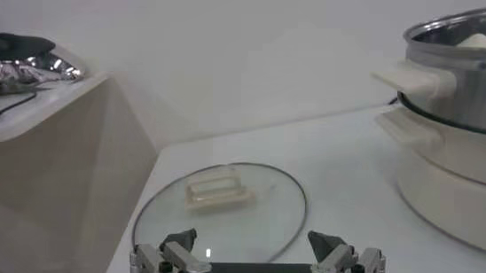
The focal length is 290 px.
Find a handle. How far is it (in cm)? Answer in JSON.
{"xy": [419, 81], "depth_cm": 27.5}
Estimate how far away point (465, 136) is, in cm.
27.8
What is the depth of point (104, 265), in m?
0.964
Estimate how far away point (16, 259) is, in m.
0.937
